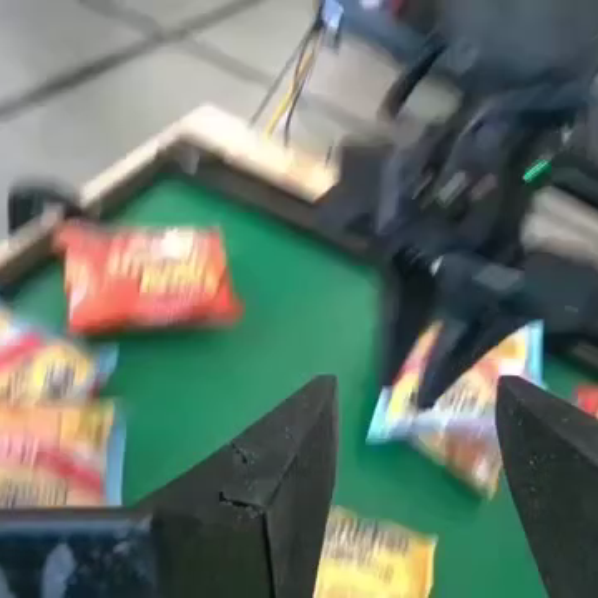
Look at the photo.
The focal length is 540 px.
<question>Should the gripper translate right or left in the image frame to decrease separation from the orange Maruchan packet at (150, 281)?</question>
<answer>left</answer>
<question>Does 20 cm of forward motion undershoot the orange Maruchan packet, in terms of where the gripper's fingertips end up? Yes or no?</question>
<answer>yes</answer>
